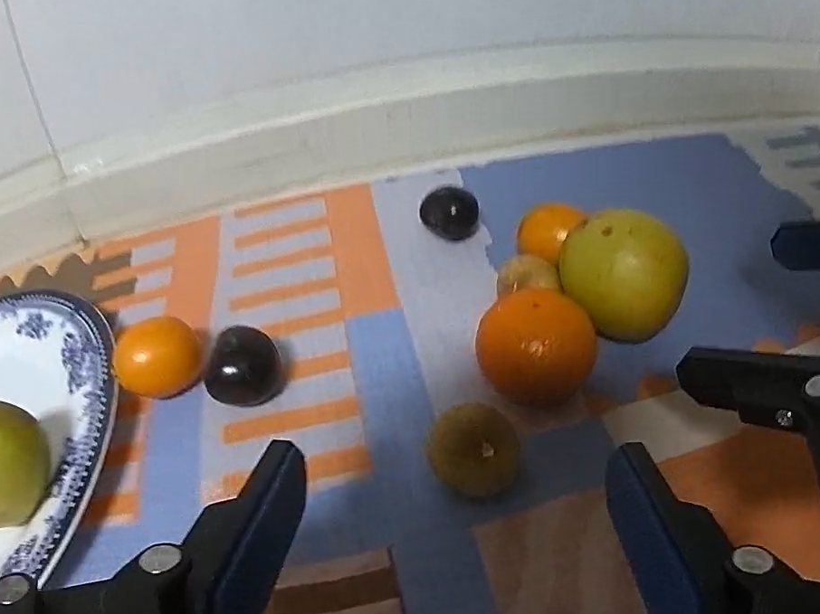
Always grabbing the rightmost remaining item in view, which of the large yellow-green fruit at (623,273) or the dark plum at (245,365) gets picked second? The dark plum.
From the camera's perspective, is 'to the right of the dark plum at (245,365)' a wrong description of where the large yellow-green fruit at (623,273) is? No.
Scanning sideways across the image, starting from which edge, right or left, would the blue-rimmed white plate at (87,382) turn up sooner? Left.
